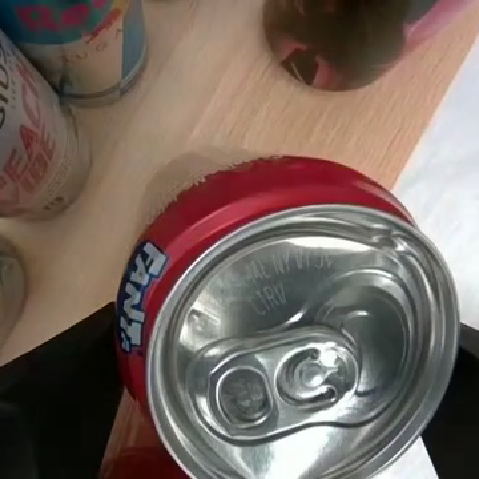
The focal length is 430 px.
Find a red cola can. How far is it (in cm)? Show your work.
Pixel: (286, 300)
Opposite edges: (119, 316), (458, 316)
Apparent size = 458 − 119 = 339 px
Physical size ≈ 5.9 cm
Depth = focal length × physical size ÷ apparent size = 430 × 5.9 ÷ 339 = 7.5 cm
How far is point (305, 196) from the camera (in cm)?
7.1
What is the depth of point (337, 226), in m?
0.071
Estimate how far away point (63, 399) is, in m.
0.068
